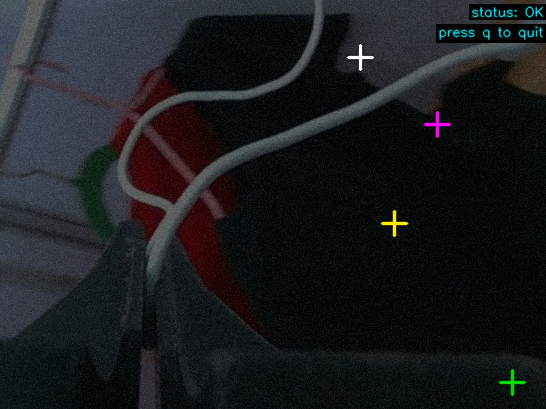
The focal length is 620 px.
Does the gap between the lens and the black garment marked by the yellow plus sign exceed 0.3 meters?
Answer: Yes
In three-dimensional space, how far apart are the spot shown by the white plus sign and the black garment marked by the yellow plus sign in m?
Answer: 0.267 meters
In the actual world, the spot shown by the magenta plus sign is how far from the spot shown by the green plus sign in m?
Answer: 0.681 meters
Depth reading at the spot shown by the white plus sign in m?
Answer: 0.773 meters
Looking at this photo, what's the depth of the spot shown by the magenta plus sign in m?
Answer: 0.693 meters
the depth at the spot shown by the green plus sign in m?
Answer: 0.037 meters
